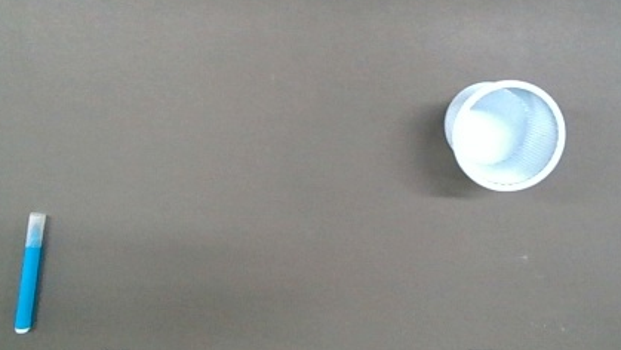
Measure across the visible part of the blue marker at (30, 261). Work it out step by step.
Actual size ≈ 13.3 cm
Edge pixels: (22, 333), (37, 212)
Apparent size = √((37 - 22)² + (333 - 212)²) = 122 px
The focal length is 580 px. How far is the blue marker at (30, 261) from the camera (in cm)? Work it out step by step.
Depth = focal length · actual size / apparent size = 580 · 13.3 / 122 = 63.2 cm
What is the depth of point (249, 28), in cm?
56.4
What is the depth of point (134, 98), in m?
0.581
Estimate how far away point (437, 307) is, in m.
0.591
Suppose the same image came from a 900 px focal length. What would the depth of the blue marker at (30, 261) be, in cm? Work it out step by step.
Depth = focal length · actual size / apparent size = 900 · 13.3 / 122 = 98.1 cm
